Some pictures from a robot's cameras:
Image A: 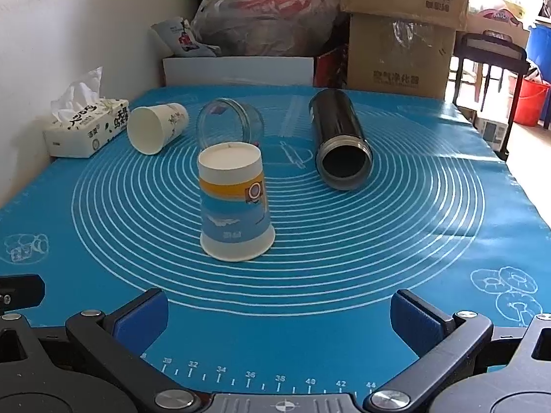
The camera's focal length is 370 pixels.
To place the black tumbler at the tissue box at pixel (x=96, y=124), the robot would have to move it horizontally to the left in the image.
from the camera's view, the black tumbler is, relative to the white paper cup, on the right.
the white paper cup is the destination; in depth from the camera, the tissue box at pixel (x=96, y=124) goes closer
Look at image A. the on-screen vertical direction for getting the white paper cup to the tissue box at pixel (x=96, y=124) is up
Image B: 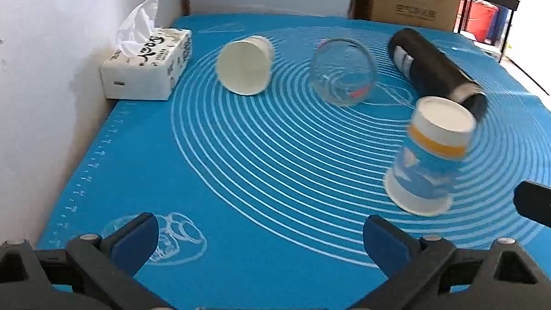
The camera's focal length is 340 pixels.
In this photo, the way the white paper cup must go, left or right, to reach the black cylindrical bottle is right.
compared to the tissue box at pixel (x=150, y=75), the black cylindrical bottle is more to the right in this shot.
